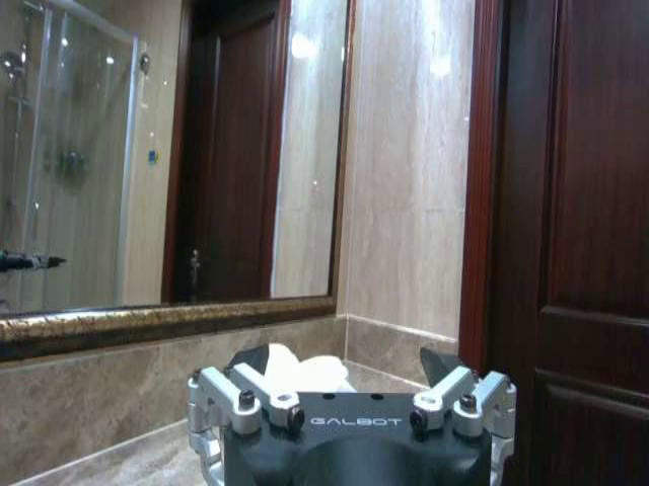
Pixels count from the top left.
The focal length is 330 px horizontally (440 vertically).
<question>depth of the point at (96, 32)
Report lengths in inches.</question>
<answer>Somewhere near 76.4 in.</answer>
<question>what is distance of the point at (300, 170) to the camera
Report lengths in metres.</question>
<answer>It's about 1.284 m away.</answer>
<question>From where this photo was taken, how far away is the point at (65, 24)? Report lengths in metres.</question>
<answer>Roughly 1.850 m from the viewpoint.</answer>
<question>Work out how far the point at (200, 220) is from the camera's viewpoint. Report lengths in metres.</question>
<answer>Approximately 1.718 m.</answer>
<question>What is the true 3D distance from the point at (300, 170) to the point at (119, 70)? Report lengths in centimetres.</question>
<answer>I get 149.6 cm.</answer>
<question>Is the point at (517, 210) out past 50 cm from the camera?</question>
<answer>Yes.</answer>
